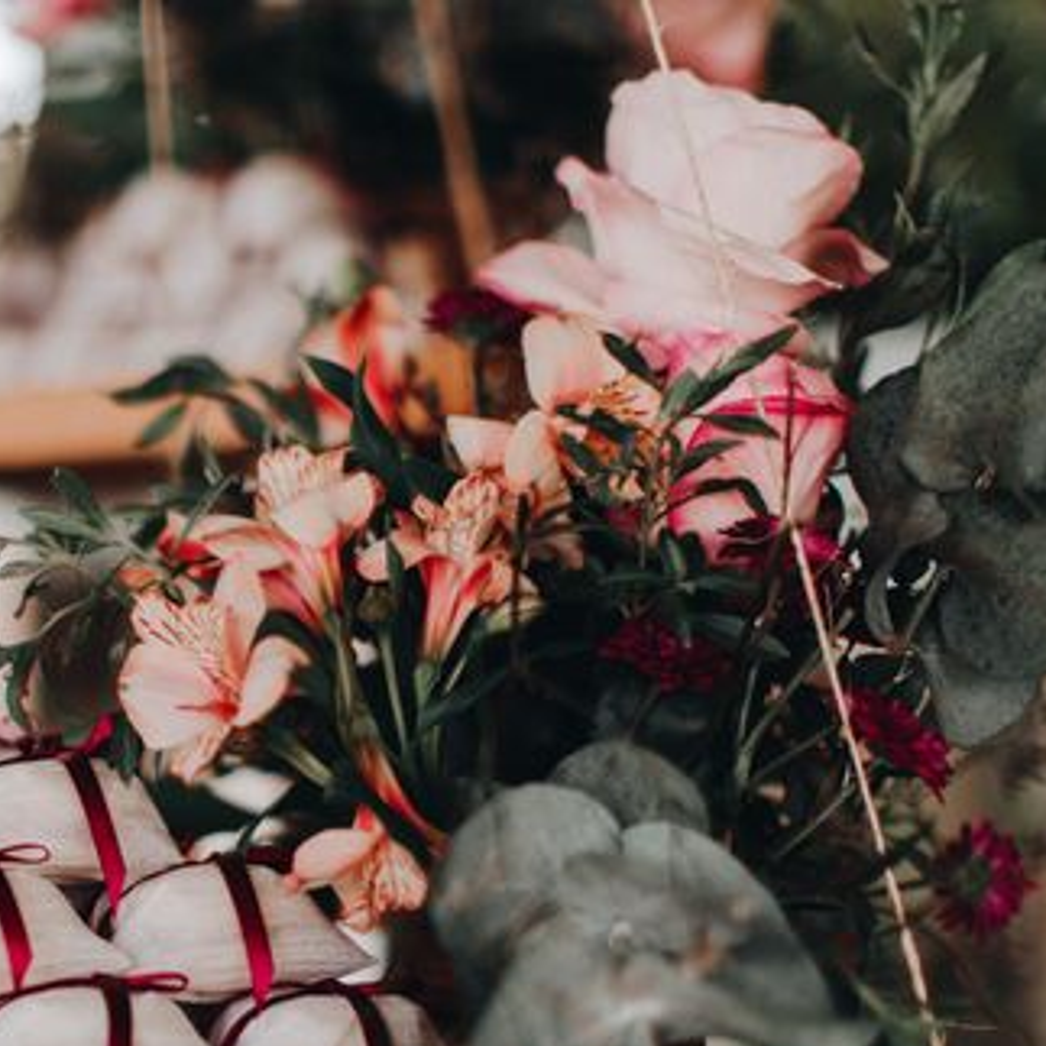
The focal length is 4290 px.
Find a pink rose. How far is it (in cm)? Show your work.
Location: (671, 221)
Endpoints: (480, 273), (859, 176)
Span in the image = √((859 - 480)² + (273 - 176)²) = 391 px
True span ≈ 8.3 cm
Distance from the camera = focal length × true span / span in the image = 4290 × 8.3 / 391 = 91.1 cm
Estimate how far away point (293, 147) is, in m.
1.457
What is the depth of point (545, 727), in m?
0.932
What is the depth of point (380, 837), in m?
0.895
